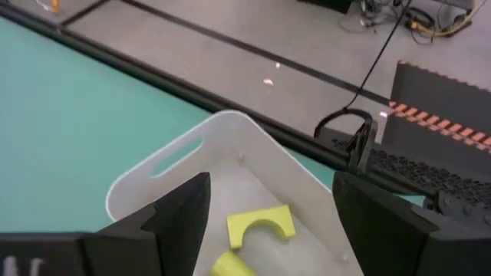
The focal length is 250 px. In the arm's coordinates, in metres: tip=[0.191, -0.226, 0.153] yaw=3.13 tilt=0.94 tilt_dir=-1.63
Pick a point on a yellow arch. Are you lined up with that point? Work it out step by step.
Yellow arch: pixel (261, 222)
Going straight down, the gripper lands at: (247, 247)
Offset right in the picture ≈ 0.012 m
Offset up in the picture ≈ 0.020 m
Picture right, in the arm's axes = (cos(yaw), sin(yaw)) = (cos(3.13), sin(3.13)) = (-1.000, 0.012)
Picture up, in the arm's axes = (-sin(yaw), cos(yaw)) = (-0.012, -1.000)
Move = offset right × picture right + offset up × picture up = 0.012 × (-1.000, 0.012) + 0.020 × (-0.012, -1.000) = (-0.012, -0.020) m
New position = tip + move = (0.191, -0.226) + (-0.012, -0.020) = (0.179, -0.246) m
Distance to move = √((-0.012)² + (-0.020)²) = 0.023 m
Lined up (within 0.02 m)? 0.023 ≥ 0.02, so no
